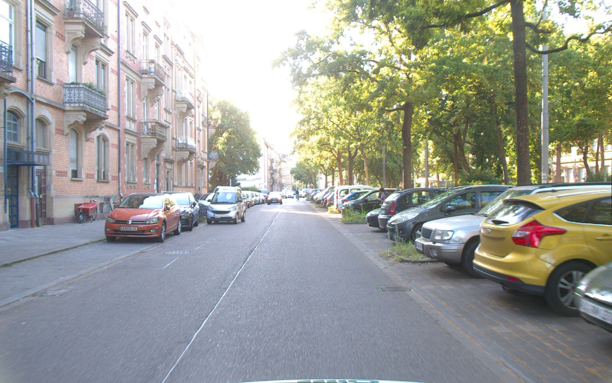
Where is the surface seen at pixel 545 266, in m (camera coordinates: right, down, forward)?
(2.80, 0.89, 6.17)

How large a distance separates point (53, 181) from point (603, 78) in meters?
34.4

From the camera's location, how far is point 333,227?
21.5 metres

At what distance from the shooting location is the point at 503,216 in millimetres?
6845

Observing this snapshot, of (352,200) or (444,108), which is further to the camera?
(444,108)

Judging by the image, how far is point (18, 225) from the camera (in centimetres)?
1841

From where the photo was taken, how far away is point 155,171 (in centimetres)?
3572

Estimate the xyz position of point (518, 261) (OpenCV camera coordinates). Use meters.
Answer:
(2.54, 0.86, 6.30)

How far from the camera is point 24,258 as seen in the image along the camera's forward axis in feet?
37.8

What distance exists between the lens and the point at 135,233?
15535 millimetres

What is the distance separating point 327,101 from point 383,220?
21.0 metres

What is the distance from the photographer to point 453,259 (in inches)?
349

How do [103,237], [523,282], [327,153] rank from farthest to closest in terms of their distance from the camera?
[327,153]
[103,237]
[523,282]

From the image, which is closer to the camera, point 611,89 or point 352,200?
point 352,200

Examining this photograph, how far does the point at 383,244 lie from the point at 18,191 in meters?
13.3

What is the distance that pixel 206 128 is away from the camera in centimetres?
5606

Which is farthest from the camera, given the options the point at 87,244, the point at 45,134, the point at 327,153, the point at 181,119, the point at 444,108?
the point at 327,153

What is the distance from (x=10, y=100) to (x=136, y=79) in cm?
1466

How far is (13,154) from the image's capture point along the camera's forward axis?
687 inches

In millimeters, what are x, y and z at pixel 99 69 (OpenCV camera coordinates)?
(-10770, -5768, 26185)

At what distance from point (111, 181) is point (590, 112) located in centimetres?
3167

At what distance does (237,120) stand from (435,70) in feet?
175

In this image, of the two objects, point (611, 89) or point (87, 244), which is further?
point (611, 89)
